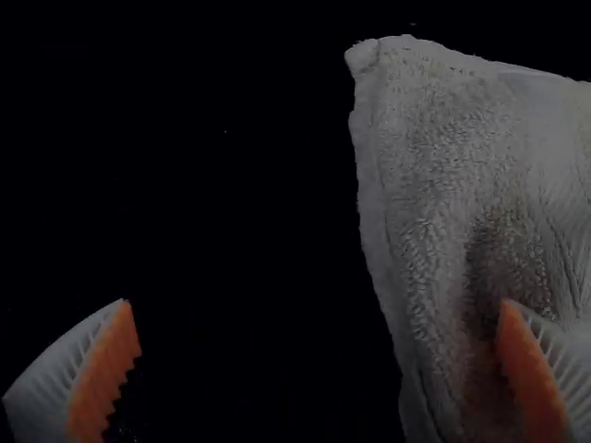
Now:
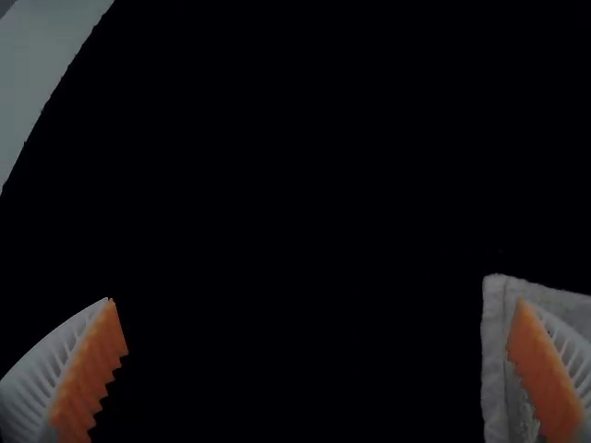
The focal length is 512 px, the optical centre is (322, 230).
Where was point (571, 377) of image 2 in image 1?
on the gripper
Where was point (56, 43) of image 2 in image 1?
out of view
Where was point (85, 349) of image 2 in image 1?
on the gripper
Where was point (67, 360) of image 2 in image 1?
on the gripper
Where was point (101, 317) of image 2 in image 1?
on the gripper
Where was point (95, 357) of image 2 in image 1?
on the gripper
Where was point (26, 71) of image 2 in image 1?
out of view
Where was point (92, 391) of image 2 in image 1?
on the gripper
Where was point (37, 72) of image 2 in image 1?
out of view
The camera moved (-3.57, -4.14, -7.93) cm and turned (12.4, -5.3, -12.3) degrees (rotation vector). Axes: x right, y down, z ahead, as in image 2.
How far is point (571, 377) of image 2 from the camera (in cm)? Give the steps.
In image 1: it moves with the camera, so can't triangulate
Depth ≈ 9.1 cm
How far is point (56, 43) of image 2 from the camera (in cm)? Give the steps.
In image 1: out of view, so can't triangulate
Depth ≈ 41.5 cm
